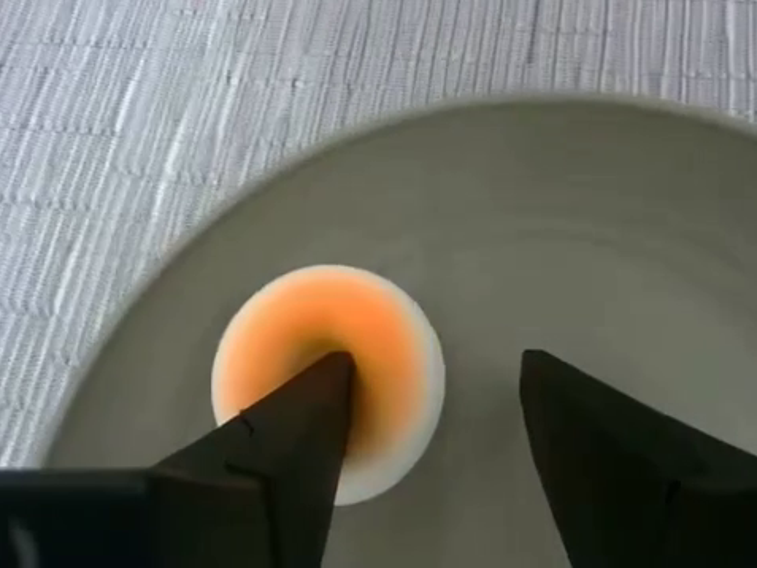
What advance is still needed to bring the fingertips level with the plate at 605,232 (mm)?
18 millimetres
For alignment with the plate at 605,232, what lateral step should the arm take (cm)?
4 centimetres right
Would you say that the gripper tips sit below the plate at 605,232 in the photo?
Yes
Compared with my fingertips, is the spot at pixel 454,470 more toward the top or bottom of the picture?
Bottom
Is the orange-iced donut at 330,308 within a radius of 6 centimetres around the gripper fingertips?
Yes
